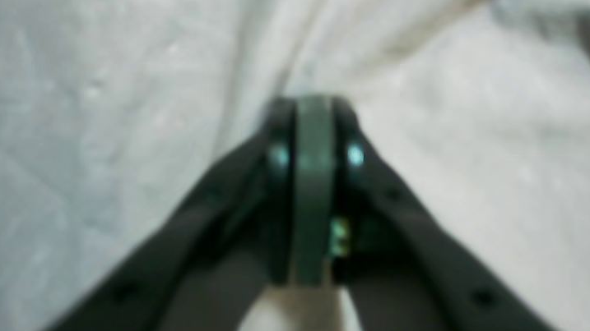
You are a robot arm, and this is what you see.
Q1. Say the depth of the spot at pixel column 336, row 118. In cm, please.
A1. ~10.6 cm

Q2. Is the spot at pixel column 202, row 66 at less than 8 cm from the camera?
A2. no

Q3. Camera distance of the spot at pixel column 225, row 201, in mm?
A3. ~86 mm

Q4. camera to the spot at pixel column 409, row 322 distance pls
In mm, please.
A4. ~74 mm

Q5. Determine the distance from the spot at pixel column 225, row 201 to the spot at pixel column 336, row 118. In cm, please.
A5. ~3.6 cm

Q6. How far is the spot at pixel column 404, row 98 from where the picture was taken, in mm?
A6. ~128 mm

